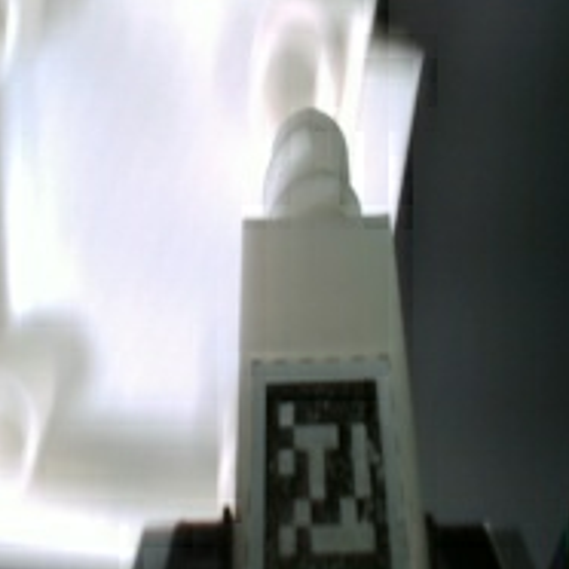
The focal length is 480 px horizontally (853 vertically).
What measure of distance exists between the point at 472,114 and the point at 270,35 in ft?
0.31

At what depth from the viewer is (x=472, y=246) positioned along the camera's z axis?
9.35 inches

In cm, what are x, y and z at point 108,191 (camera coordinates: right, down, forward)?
(-7.8, -2.3, 21.6)

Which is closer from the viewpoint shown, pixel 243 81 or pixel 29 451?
pixel 243 81

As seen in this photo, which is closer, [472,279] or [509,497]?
[472,279]

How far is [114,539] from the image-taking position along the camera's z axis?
23.6cm

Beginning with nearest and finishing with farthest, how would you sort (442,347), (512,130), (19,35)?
(19,35)
(512,130)
(442,347)

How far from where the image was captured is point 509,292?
0.809 feet

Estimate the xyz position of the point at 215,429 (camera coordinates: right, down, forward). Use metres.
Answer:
(-0.036, 0.043, 0.253)

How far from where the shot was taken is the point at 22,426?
24.3 centimetres

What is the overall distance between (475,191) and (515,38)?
4.1cm

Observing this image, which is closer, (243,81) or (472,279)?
(243,81)

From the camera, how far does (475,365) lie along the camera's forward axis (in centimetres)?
25.6

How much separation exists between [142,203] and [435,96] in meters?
0.14

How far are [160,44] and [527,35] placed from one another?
0.523 ft

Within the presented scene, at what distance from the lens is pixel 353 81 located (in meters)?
0.20

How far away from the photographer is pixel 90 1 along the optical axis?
0.19 m

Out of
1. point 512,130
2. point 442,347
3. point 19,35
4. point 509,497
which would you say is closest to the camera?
point 19,35

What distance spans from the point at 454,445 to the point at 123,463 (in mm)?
179

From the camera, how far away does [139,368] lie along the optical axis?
241 mm

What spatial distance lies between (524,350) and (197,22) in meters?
0.19

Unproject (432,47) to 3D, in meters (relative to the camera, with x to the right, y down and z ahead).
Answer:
(0.065, -0.059, 0.212)

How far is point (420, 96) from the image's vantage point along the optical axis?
0.714ft
